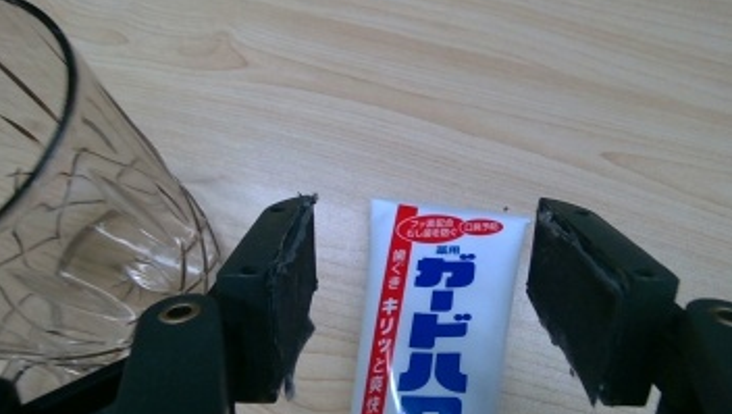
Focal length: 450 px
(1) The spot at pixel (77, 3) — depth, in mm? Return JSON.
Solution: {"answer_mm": 253}
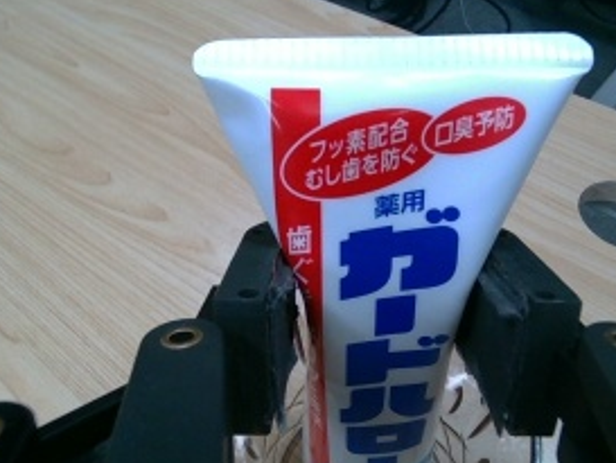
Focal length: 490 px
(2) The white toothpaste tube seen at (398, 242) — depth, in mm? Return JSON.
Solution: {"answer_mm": 78}
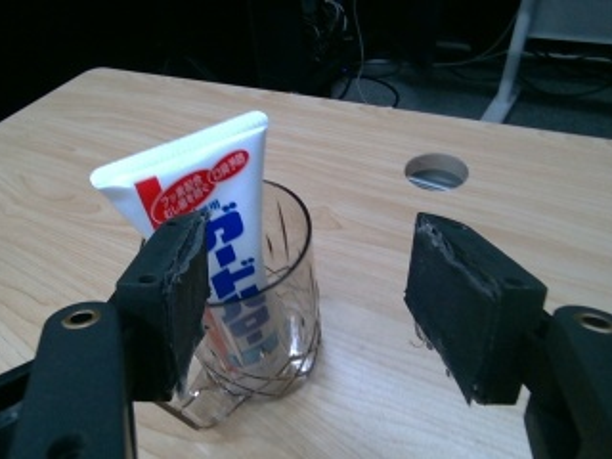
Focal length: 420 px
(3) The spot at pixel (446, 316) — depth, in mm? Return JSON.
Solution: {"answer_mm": 91}
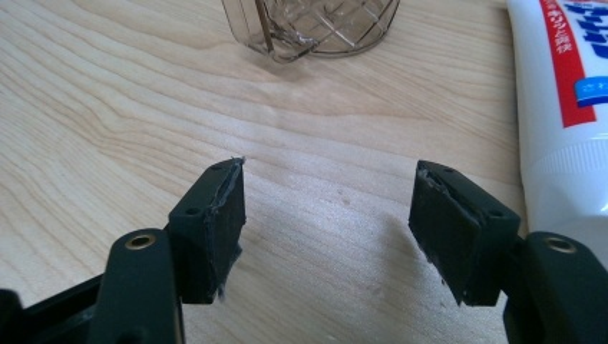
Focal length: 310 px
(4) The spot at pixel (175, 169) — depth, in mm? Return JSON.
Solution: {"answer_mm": 126}
